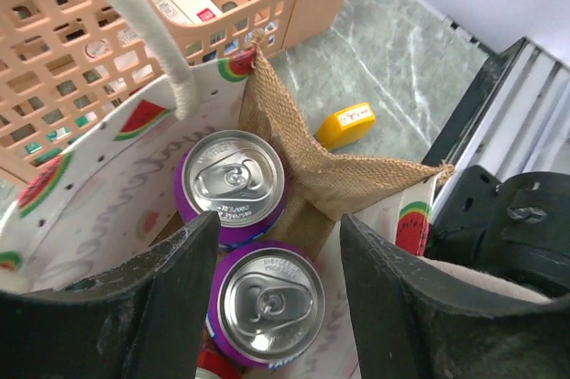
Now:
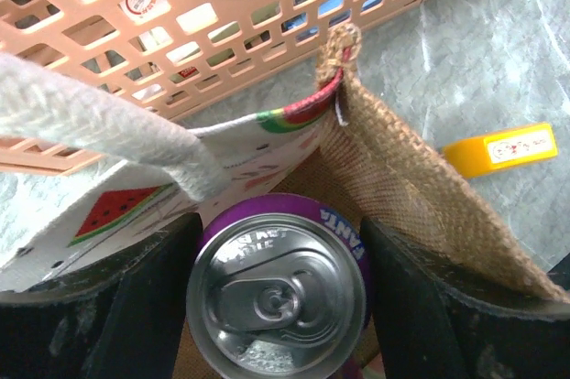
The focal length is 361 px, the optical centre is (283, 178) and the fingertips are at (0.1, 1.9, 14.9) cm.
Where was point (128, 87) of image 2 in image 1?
[103, 98]
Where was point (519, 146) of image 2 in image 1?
[354, 115]
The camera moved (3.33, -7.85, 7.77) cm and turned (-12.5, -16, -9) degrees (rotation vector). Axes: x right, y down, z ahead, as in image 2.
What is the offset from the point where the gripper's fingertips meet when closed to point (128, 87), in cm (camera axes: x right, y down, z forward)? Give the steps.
Match in image 1: (103, 98)
Lens distortion: small
With the camera's turn undone = (103, 98) rotated by (12.5, 16, 9) degrees = (227, 1)
Shift in x = 227 - 128 = 99 px
Pixels from centre = 227 - 283 = -56 px
Depth = (focal length * move right - pixels from centre * move ahead) / shift = (361 * 3.33 - (-56) * 7.77) / 99 = (1202.13 - (-435.12)) / 99 = 1637.25 / 99 = 16.5 cm
Right of the camera = (x - centre x) * depth / focal length = (128 - 283) * 16.5 / 361 = -7.1 cm
Down from the camera = (y - centre y) * depth / focal length = (87 - 178) * 16.5 / 361 = -4.2 cm
Offset = (right, down, depth) - fingertips = (-7.1, -4.2, 16.5) - (0.1, 1.9, 14.9) = (-7.2, -6.1, 1.6) cm
Is that point where the fingertips would close? no
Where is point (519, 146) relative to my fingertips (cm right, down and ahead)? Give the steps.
Match in image 1: (354, 115)
Lens distortion: small
With the camera's turn undone = (354, 115) rotated by (12.5, 16, 9) degrees = (495, 40)
Shift in y = 40 - 146 = -106 px
Pixels from centre = 40 - 178 = -138 px
Depth = (focal length * move down - pixels from centre * move ahead) / shift = (361 * (-7.85) - (-138) * 7.77) / (-106) = (-2833.85 - (-1072.26)) / (-106) = -1761.59 / (-106) = 16.6 cm
Right of the camera ≈ 11.0 cm
Down from the camera ≈ -1.5 cm
Offset = (right, down, depth) - fingertips = (11.0, -1.5, 16.6) - (0.1, 1.9, 14.9) = (10.9, -3.4, 1.7) cm
Is that point where the fingertips would close? no
